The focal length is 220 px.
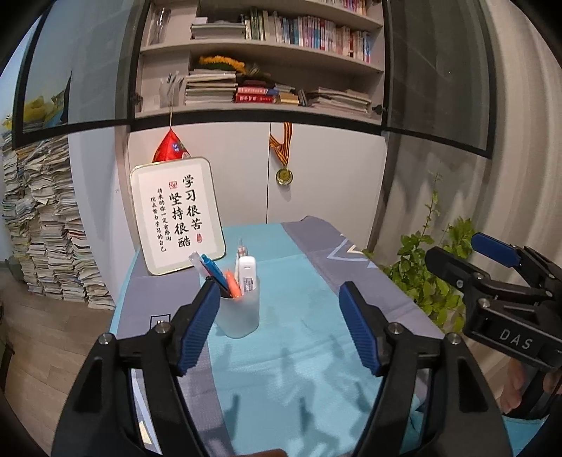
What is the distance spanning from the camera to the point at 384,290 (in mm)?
416

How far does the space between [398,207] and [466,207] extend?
0.39 metres

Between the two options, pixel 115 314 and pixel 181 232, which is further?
pixel 181 232

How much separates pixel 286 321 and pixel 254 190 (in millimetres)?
551

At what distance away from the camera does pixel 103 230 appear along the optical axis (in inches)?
24.13

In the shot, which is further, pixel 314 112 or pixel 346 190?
pixel 346 190

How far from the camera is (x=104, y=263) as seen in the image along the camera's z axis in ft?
2.19

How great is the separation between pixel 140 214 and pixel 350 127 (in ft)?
2.67

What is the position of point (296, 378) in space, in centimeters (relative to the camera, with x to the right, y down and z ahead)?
(2.0, 20.5, 24.5)

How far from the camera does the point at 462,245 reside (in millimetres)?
566

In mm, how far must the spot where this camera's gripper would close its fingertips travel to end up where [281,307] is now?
264

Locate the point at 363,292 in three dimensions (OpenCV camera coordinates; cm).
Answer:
(16.9, 13.0, 41.2)

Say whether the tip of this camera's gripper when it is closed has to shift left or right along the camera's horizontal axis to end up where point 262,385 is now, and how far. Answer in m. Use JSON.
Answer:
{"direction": "left", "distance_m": 0.026}

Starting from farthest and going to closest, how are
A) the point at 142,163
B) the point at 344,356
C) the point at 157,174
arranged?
the point at 142,163 > the point at 157,174 > the point at 344,356

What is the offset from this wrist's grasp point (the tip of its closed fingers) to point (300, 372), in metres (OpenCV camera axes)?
(0.025, 0.166, 0.125)

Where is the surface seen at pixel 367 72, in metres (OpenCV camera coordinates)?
(0.405, -0.746, 0.762)

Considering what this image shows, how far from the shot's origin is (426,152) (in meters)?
0.71

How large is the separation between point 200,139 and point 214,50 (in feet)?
1.27

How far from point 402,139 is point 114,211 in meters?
1.24

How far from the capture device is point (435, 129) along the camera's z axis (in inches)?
24.53

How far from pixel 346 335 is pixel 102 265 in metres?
0.94

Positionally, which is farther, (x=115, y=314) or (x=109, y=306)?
(x=109, y=306)

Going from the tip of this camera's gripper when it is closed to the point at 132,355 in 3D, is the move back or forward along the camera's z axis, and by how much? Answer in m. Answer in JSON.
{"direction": "back", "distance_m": 0.074}

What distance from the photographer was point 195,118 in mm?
630

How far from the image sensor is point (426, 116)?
25.36 inches

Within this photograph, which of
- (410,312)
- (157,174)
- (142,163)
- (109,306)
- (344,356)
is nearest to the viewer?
(344,356)

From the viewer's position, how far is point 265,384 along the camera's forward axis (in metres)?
0.23
